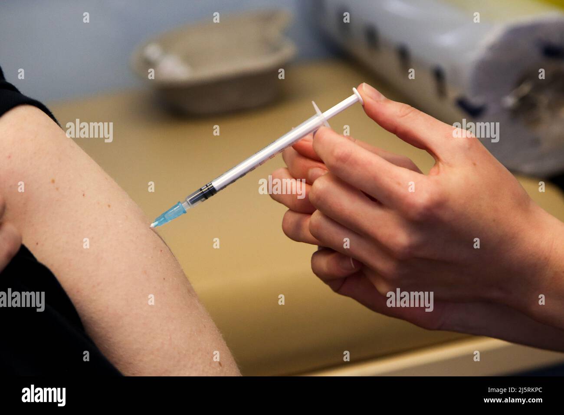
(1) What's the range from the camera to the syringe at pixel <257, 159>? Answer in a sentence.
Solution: It's roughly 435 millimetres from the lens.
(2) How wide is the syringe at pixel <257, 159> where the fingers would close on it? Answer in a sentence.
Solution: I'd say 6 millimetres.
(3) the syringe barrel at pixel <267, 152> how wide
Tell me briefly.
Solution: roughly 6 millimetres
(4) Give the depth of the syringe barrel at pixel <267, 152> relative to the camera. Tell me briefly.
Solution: 434 millimetres, roughly.
